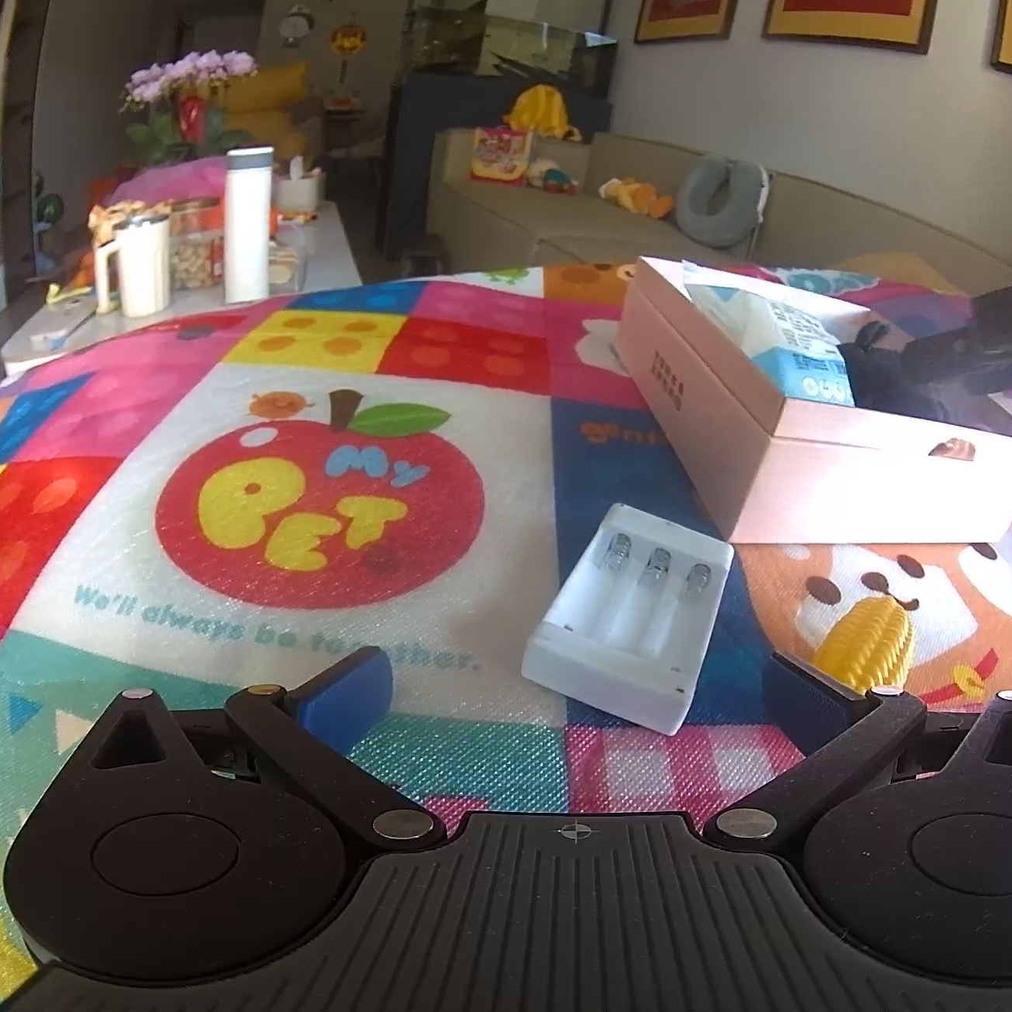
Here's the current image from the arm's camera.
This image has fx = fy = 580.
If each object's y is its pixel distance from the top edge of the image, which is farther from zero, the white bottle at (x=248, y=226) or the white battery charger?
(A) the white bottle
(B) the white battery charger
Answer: (B)
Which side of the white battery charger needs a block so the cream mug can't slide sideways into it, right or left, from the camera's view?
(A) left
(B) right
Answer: (A)
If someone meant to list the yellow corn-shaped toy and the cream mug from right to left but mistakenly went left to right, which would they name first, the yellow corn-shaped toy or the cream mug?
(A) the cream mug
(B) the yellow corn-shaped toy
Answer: (A)
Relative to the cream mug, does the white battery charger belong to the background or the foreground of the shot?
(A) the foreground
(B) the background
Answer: (A)
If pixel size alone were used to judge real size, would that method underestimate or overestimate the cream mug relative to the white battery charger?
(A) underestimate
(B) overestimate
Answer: (A)
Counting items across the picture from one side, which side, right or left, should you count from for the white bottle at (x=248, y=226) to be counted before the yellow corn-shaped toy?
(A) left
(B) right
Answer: (A)
